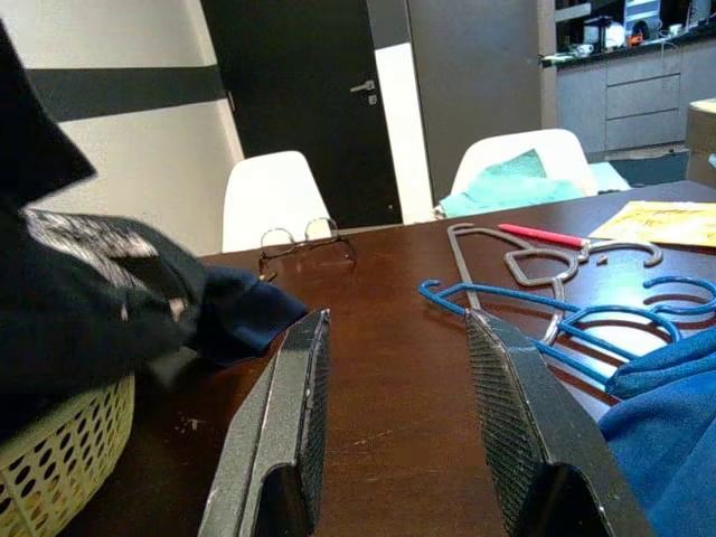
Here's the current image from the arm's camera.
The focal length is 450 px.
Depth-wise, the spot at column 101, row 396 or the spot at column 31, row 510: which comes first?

the spot at column 31, row 510

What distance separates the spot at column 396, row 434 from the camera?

286 millimeters

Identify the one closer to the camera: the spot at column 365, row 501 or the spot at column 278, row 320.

the spot at column 365, row 501

